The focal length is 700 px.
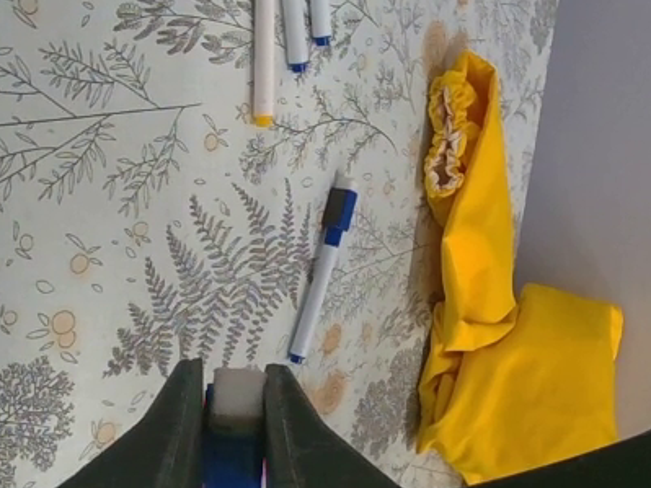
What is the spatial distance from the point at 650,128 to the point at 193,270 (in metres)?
0.541

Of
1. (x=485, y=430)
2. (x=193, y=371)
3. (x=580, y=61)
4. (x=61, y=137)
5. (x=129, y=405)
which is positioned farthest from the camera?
(x=580, y=61)

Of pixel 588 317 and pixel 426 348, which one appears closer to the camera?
pixel 426 348

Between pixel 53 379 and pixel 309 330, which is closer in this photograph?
pixel 53 379

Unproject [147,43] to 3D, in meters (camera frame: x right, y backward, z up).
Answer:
(-0.073, -0.282, 0.081)

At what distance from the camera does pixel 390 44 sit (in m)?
0.446

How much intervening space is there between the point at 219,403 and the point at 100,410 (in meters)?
0.190

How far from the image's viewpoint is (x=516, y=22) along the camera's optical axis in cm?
61.3

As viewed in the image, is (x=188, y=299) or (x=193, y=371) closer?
(x=193, y=371)

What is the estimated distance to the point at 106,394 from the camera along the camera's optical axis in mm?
292

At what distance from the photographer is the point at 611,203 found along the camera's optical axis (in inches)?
28.73

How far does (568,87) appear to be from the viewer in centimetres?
74.4

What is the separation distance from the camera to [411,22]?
0.463 meters

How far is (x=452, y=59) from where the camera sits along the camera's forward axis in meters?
0.524

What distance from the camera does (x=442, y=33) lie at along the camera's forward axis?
19.83 inches

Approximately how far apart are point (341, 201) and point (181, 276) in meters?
0.123

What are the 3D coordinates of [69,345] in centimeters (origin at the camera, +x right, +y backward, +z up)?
(-10.3, -27.1, -4.1)

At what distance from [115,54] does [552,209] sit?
58.4cm

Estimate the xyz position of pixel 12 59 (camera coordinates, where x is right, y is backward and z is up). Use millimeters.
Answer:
(-107, -232, 63)

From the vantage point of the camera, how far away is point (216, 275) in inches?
13.44

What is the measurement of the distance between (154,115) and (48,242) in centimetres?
7.1

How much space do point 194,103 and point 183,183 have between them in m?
0.036

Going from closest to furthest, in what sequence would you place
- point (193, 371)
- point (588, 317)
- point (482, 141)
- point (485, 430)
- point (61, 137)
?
point (193, 371) < point (61, 137) < point (482, 141) < point (485, 430) < point (588, 317)
